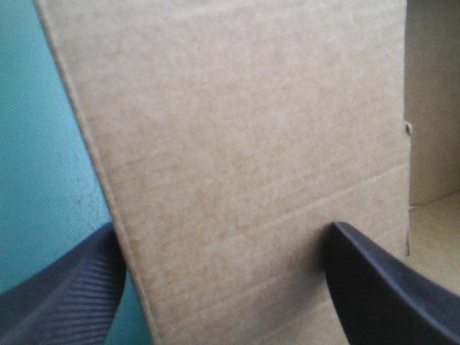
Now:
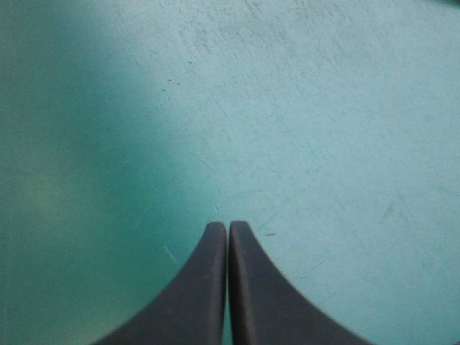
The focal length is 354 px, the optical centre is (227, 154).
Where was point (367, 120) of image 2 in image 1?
out of view
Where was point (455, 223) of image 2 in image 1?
out of view
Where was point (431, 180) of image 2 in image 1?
out of view
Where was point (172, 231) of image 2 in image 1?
out of view
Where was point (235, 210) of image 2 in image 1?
out of view
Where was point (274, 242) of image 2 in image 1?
out of view
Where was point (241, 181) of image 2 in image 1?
out of view
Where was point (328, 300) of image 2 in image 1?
out of view
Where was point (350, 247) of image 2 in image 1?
out of view
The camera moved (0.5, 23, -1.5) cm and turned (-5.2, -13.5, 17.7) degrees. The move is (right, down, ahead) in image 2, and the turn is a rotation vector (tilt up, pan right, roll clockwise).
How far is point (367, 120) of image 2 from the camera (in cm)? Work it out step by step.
Same point in image 1: out of view, so can't triangulate
Depth by eye ≈ 33.3 cm
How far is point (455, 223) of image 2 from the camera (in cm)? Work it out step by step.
Same point in image 1: out of view, so can't triangulate
Depth by eye ≈ 29.0 cm
